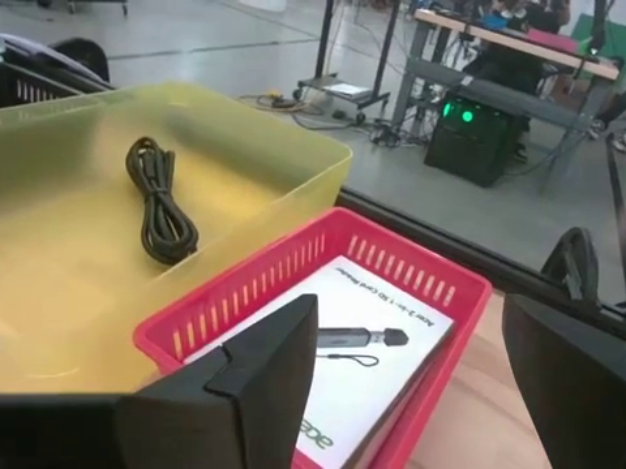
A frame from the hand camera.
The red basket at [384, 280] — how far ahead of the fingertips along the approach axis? 140 mm
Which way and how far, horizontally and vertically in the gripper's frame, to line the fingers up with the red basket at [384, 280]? 4 mm to the left, 61 mm down
